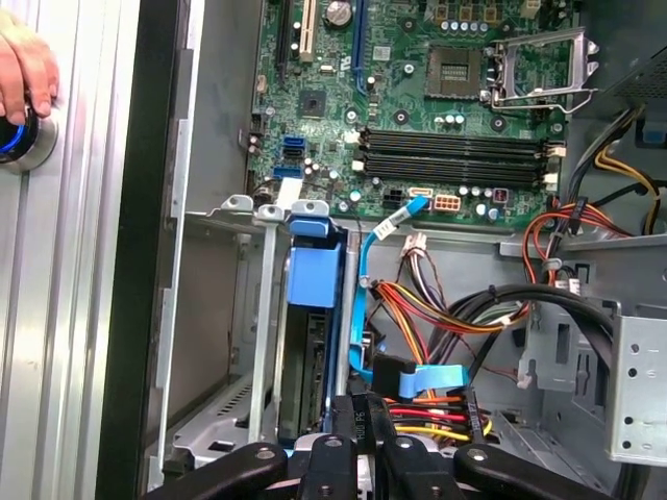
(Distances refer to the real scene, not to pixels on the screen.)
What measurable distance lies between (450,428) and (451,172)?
202mm

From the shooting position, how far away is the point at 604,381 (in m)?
0.31

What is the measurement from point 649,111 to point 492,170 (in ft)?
0.39

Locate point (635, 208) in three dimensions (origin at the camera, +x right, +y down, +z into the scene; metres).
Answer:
(0.233, -0.036, 0.315)

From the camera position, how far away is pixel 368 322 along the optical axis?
1.096ft

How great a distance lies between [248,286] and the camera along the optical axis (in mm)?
346

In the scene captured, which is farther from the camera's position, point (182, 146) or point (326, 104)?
point (326, 104)

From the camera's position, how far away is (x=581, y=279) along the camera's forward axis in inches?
10.55

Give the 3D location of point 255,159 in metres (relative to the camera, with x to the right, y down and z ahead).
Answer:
(-0.063, -0.077, 0.333)

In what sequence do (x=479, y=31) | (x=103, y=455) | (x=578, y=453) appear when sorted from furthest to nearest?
1. (x=479, y=31)
2. (x=578, y=453)
3. (x=103, y=455)

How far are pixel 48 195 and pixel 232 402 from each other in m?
0.27

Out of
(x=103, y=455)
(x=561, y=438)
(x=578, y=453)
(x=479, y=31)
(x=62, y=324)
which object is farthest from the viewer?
(x=62, y=324)

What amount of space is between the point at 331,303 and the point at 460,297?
173mm

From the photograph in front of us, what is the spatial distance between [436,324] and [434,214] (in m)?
0.10

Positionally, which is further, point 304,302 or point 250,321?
point 250,321

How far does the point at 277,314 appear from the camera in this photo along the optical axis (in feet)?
0.65

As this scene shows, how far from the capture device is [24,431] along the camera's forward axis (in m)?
0.37

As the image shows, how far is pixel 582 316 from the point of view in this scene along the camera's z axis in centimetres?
23.1

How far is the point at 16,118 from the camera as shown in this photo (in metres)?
0.33

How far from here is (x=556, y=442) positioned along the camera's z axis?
0.935 feet

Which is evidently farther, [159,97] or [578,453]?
[578,453]

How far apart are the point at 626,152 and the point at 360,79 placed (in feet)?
0.70

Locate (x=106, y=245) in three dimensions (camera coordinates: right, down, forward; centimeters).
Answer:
(-20.2, -0.9, 36.5)
